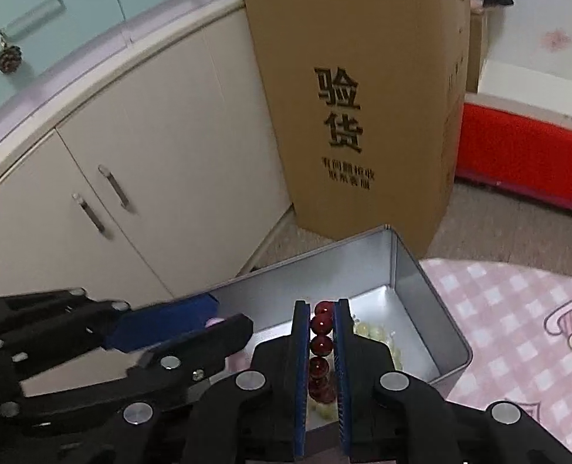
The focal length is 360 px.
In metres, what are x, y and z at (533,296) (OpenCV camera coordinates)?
(0.176, 0.048, 0.214)

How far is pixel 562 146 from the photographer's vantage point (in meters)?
0.821

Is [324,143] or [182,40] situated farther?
[324,143]

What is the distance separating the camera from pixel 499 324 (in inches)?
8.23

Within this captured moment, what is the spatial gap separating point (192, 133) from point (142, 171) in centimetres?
14.6

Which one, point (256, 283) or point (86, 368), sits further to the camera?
point (86, 368)

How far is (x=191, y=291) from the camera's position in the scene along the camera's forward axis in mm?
927

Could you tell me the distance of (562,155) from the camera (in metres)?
0.844

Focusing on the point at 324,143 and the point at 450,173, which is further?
the point at 450,173

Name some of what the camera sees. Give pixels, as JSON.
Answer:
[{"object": "dark red bead bracelet", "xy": [321, 348]}]

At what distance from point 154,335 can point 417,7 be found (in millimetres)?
621

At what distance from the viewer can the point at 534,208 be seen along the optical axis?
3.483 feet

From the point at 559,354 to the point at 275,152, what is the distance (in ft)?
3.075

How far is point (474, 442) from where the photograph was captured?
0.197ft

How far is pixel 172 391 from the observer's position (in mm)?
107

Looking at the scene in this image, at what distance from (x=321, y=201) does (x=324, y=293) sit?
0.864 metres

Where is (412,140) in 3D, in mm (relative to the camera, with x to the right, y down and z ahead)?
(275, -201, 746)

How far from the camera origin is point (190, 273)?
0.900 metres
